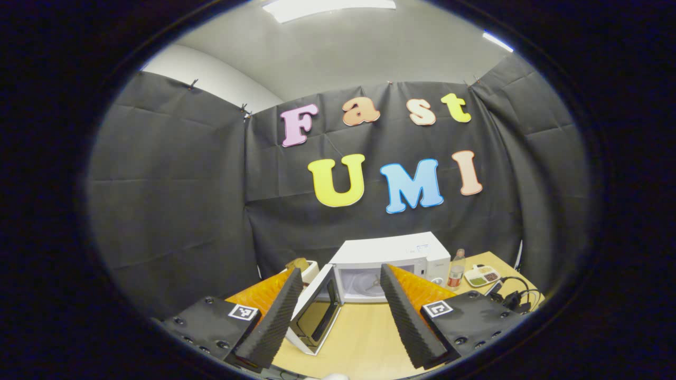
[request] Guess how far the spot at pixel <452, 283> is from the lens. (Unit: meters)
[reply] 0.489 meters
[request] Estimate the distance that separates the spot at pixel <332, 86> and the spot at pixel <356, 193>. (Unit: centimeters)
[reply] 238.0 centimeters
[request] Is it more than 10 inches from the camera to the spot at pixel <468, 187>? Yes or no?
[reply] yes
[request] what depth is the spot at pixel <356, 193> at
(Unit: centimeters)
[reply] 99.5 centimeters
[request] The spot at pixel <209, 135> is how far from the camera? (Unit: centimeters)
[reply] 85.0 centimeters
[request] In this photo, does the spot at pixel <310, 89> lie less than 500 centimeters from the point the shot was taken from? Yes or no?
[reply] yes
